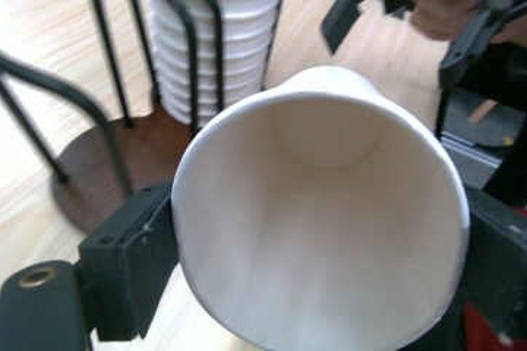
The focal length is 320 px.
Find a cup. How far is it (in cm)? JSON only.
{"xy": [319, 206], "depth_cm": 14.9}
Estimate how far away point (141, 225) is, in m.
0.071
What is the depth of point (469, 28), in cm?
17.4
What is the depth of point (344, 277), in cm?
10.7
